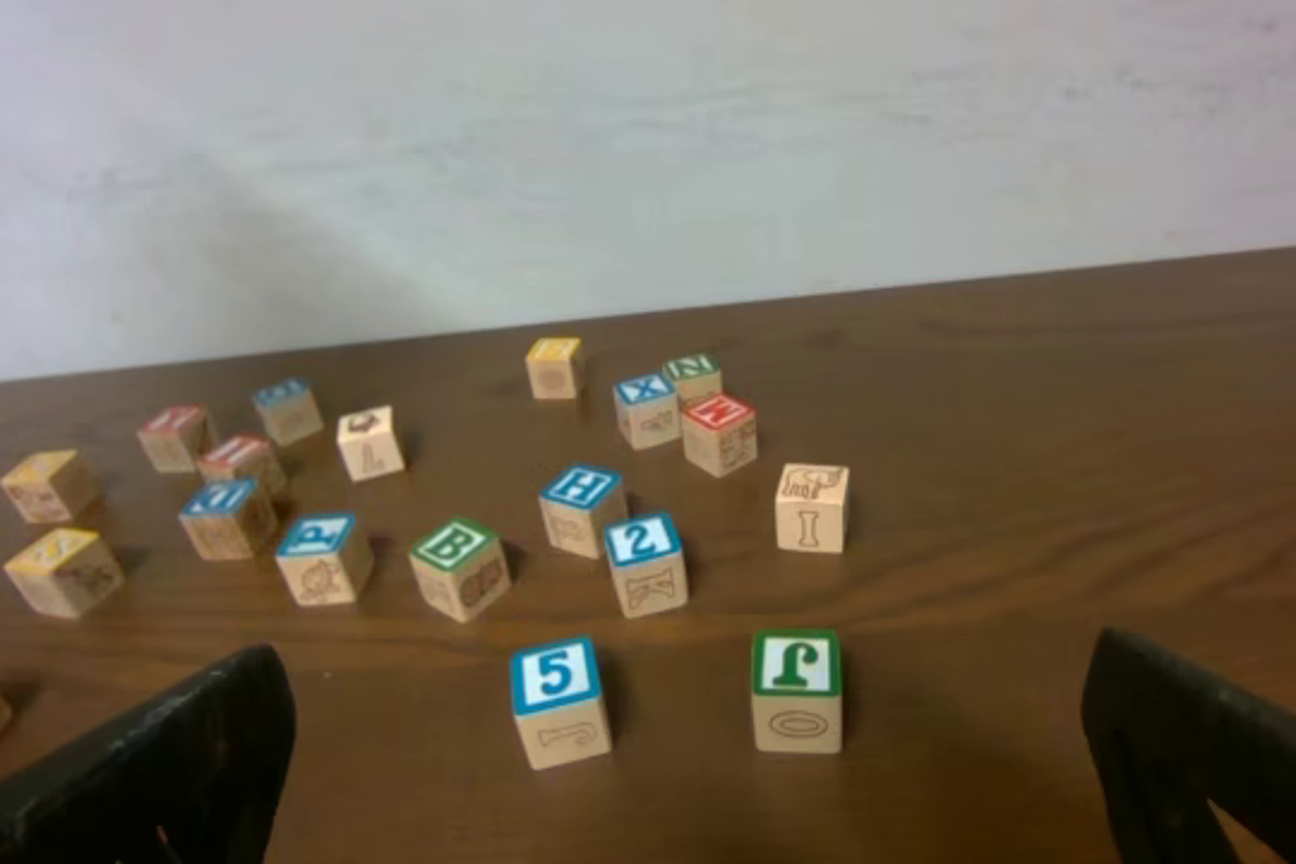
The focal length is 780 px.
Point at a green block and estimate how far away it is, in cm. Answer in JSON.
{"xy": [795, 656], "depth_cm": 27.2}
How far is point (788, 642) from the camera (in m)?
0.28
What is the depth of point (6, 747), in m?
0.31
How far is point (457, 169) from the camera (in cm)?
56.7
